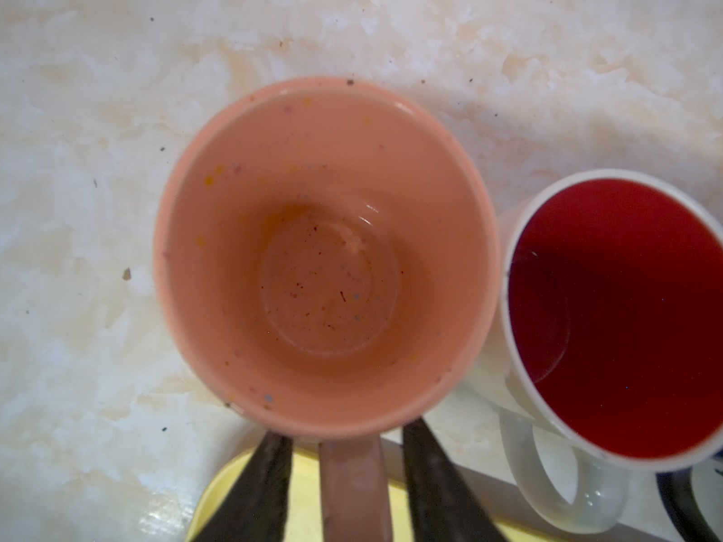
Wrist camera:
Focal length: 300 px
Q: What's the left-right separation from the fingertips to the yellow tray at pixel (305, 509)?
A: Left: 1.8 cm.
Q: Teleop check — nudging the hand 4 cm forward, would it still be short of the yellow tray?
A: No.
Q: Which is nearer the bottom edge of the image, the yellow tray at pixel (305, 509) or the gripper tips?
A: The yellow tray at pixel (305, 509).
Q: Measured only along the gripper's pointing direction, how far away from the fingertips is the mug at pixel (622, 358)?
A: 3.3 cm.
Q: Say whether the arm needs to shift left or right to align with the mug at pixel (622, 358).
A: Right.
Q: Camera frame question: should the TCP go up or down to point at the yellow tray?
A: Down.
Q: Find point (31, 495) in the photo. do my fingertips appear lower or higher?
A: Higher.
